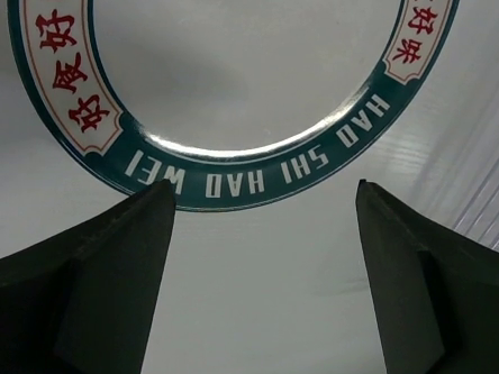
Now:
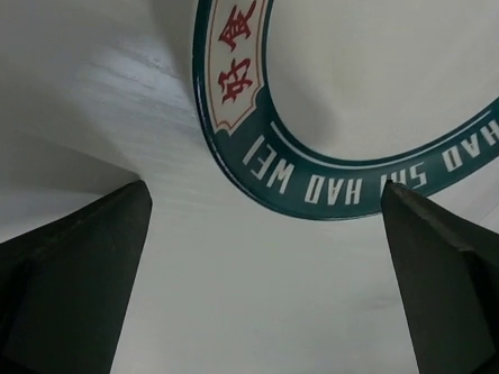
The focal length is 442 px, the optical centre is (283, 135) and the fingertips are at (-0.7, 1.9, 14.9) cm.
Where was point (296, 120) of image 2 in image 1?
[172, 132]
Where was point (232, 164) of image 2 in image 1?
[115, 178]
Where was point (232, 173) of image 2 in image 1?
[117, 184]
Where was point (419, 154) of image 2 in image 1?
[314, 137]
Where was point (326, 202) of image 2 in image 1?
[230, 195]
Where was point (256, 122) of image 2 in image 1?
[129, 141]
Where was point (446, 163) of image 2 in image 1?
[343, 141]
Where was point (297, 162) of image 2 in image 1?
[187, 166]
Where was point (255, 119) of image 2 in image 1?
[127, 138]
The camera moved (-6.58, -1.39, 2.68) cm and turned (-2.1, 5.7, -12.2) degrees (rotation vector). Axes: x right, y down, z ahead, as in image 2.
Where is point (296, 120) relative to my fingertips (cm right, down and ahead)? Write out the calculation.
In image 1: (172, 132)
Lens distortion: small
With the camera's turn undone = (172, 132) rotated by (2.1, -5.7, 12.2) degrees = (129, 87)
Shift in x = 129 − 296 = -167 px
Pixels from centre = 129 − 283 = -154 px
Depth = (focal length × move right − pixels from centre × move ahead) ÷ shift = (442 × (-6.58) − (-154) × 2.68) ÷ (-167) = (-2908.36 − (-412.72)) ÷ (-167) = -2495.64 ÷ (-167) = 14.9 cm
Right of the camera = (x − centre x) × depth ÷ focal length = (296 − 283) × 14.9 ÷ 442 = 0.4 cm
Down from the camera = (y − centre y) × depth ÷ focal length = (120 − 135) × 14.9 ÷ 442 = -0.5 cm
Offset = (right, down, depth) − fingertips = (0.4, -0.5, 14.9) − (-0.7, 1.9, 14.9) = (1.1, -2.4, 0.0) cm
Between the fingers? no
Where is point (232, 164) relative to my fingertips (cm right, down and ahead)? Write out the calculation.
In image 1: (115, 178)
Lens distortion: small
With the camera's turn undone = (115, 178) rotated by (2.1, -5.7, 12.2) degrees = (59, 121)
Shift in x = 59 − 232 = -173 px
Pixels from centre = 59 − 283 = -224 px
Depth = (focal length × move right − pixels from centre × move ahead) ÷ shift = (442 × (-6.58) − (-224) × 2.68) ÷ (-173) = (-2908.36 − (-600.32)) ÷ (-173) = -2308.04 ÷ (-173) = 13.3 cm
Right of the camera = (x − centre x) × depth ÷ focal length = (232 − 283) × 13.3 ÷ 442 = -1.5 cm
Down from the camera = (y − centre y) × depth ÷ focal length = (164 − 135) × 13.3 ÷ 442 = 0.9 cm
Offset = (right, down, depth) − fingertips = (-1.5, 0.9, 13.3) − (-0.7, 1.9, 14.9) = (-0.8, -1.0, -1.6) cm
Between the fingers? maybe
